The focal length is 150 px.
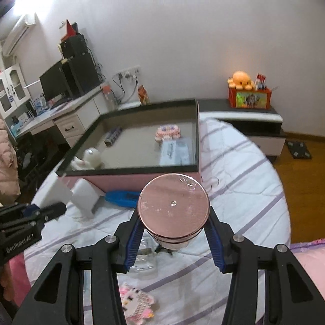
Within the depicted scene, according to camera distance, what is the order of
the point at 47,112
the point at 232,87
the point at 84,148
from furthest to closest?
the point at 47,112
the point at 232,87
the point at 84,148

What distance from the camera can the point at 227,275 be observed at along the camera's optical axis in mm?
126

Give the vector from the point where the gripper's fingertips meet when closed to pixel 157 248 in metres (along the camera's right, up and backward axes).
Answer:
(-0.018, -0.063, -0.044)

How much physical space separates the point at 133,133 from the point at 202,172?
0.722 ft

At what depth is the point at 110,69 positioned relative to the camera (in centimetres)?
121.0

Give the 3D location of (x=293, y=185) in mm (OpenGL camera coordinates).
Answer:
(996, -158, -852)

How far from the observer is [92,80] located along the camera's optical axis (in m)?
1.151

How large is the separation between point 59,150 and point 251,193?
2.698 m

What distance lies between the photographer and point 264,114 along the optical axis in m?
0.904

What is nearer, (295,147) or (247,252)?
(247,252)

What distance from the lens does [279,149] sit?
3.167 ft

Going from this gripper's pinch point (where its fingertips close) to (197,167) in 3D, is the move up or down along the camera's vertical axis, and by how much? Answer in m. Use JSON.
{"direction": "up", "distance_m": 0.038}

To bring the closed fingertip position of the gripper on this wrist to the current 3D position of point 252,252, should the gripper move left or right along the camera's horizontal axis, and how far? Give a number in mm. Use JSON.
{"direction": "right", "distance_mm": 33}

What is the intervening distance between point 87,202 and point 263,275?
27.0 centimetres

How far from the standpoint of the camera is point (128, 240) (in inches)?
2.89

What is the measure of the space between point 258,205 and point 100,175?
24.1 cm

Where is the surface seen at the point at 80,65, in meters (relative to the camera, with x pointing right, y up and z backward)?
(-0.704, 0.822, -0.980)

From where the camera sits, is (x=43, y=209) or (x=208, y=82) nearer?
(x=43, y=209)

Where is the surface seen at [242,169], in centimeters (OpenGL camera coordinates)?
(13.2, -1.0, -23.2)

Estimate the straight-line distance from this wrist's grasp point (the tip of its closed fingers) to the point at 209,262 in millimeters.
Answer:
85

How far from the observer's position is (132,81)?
4.128 ft

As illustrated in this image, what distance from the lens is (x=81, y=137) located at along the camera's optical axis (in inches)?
13.47

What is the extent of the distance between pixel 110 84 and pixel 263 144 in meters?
1.459

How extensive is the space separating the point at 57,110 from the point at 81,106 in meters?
0.304

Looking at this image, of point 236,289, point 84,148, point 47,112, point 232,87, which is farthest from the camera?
point 47,112

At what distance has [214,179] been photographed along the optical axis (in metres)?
0.233
